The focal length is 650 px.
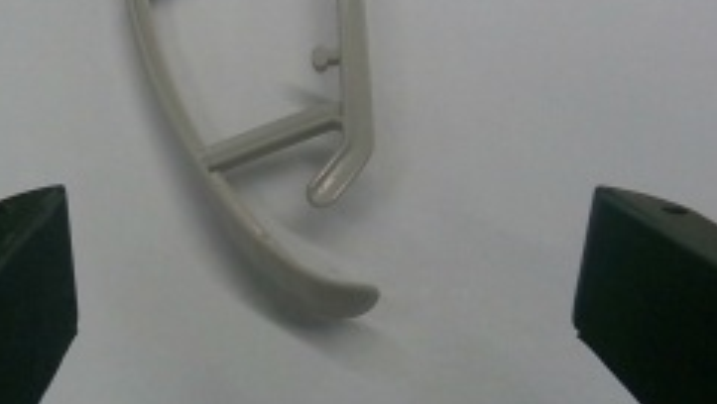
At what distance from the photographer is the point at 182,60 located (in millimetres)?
253

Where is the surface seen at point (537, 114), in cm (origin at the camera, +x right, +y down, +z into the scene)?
(6.4, -3.2, 24.8)

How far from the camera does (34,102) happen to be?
0.778 ft

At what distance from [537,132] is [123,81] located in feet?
0.517

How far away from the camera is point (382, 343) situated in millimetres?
198

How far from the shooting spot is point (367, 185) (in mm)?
227

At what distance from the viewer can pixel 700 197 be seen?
0.233 m

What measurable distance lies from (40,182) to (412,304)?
137 millimetres

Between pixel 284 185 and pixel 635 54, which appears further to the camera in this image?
pixel 635 54

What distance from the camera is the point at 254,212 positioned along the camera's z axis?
0.720ft

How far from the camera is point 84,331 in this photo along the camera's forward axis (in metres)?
0.192

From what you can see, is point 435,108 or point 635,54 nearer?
point 435,108

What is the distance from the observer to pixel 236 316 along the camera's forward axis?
19.9 cm

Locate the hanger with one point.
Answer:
[260,135]

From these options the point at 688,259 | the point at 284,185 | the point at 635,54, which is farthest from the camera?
the point at 635,54

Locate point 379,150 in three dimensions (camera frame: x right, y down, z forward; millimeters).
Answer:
(7, -19, 236)

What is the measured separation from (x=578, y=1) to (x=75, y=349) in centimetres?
23.7

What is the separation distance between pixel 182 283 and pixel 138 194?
0.039m
